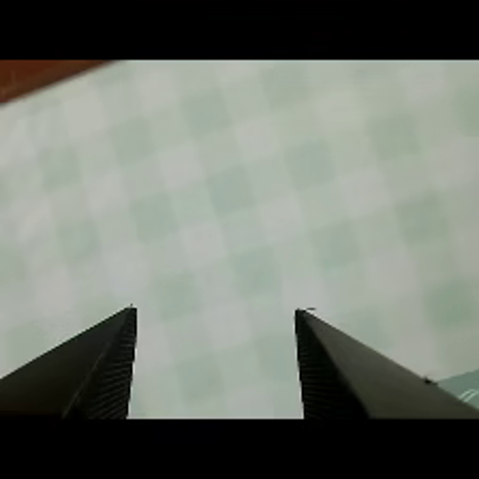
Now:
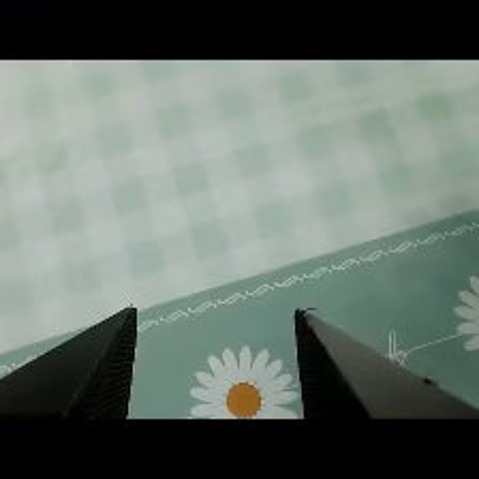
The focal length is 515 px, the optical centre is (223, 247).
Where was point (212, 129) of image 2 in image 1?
[281, 205]
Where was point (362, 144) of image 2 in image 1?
out of view
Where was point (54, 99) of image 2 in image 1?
[83, 168]
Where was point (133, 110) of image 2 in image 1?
[179, 180]
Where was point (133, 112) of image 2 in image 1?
[179, 183]
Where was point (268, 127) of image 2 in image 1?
[356, 201]
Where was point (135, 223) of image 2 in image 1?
[183, 331]
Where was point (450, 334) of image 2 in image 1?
out of view
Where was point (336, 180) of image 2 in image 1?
[451, 276]
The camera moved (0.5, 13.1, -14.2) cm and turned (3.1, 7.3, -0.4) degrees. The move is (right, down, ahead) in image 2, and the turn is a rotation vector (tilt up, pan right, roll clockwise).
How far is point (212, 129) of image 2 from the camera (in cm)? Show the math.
In image 1: (281, 205)
Lens distortion: small
Without the rotation = (281, 205) rotated by (-3.1, -7.3, 0.4) degrees = (215, 233)
Parallax in y = 233 - 129 = 104 px
Pixels from centre = 233 - 247 = -14 px
Depth = (focal length * move down - pixels from centre * move ahead) / parallax = (515 * 13.1 - (-14) * (-14.2)) / 104 = (6746.5 - 198.8) / 104 = 6547.7 / 104 = 63.0 cm
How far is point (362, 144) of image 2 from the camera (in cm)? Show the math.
In image 1: out of view, so can't triangulate
Estimated depth ~ 61.7 cm
